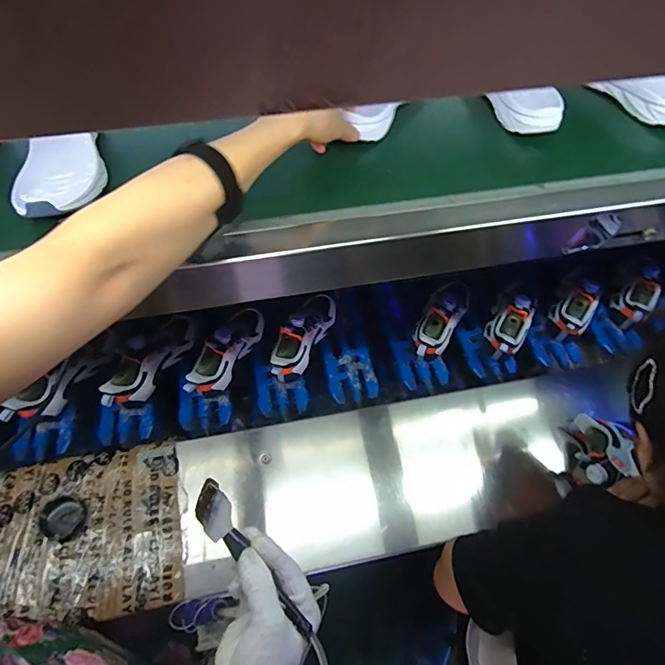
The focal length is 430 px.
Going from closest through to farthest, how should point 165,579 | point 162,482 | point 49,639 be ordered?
point 49,639 → point 165,579 → point 162,482

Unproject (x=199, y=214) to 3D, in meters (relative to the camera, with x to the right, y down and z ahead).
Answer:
(-0.108, -0.096, 0.353)

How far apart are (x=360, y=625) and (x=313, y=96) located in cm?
135.8

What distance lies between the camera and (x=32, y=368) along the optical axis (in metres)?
0.27

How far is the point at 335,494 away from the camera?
4.083 feet

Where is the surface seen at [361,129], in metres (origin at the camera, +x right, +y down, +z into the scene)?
(0.036, -0.248, 0.531)

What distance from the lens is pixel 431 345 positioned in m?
0.78

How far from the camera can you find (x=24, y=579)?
2.060ft

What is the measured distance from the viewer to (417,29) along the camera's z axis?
152 mm

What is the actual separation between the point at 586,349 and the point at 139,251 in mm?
1077

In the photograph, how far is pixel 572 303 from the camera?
83.1 cm

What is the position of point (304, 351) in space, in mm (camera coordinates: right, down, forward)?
(-51, 34, 791)

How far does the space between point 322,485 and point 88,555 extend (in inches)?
27.40

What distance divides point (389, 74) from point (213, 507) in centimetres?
39.6

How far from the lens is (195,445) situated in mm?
731

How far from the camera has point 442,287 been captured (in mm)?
896

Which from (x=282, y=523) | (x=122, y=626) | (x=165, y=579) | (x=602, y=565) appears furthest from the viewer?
(x=282, y=523)

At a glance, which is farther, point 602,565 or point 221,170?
point 602,565

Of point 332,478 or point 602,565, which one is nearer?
point 602,565

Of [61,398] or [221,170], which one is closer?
[221,170]

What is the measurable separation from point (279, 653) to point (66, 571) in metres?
0.44

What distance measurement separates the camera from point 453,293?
895 mm

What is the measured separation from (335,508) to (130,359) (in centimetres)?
76.1
